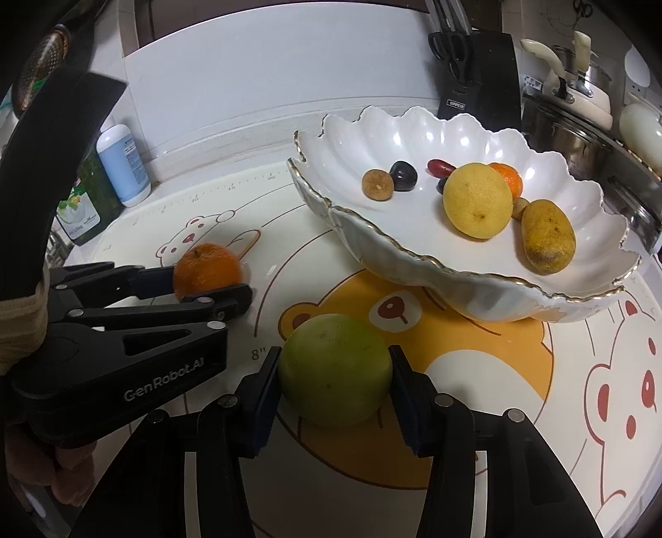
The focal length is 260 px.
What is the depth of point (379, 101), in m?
0.351
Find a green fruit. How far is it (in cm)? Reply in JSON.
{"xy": [334, 368], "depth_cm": 8.4}
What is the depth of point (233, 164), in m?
0.322
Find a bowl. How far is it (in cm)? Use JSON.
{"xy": [389, 247], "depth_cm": 9.1}
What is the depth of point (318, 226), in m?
0.205
